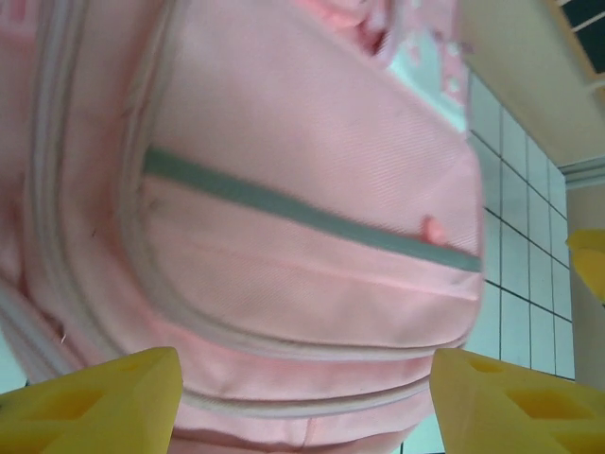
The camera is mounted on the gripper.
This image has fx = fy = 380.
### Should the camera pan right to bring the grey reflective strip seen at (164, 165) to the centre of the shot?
no

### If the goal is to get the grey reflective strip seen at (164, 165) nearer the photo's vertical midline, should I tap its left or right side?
left

